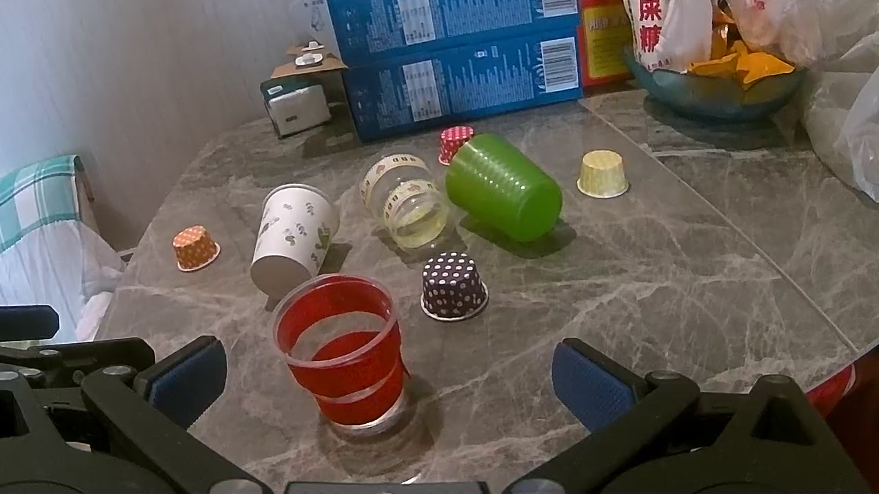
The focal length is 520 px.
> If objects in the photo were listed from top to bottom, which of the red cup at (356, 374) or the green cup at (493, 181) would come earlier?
The green cup.
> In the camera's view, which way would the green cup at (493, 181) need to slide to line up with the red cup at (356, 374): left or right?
Left.
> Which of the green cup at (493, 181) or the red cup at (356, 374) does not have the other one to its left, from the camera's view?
The red cup.
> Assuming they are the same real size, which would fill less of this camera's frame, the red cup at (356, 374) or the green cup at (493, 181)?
The green cup.
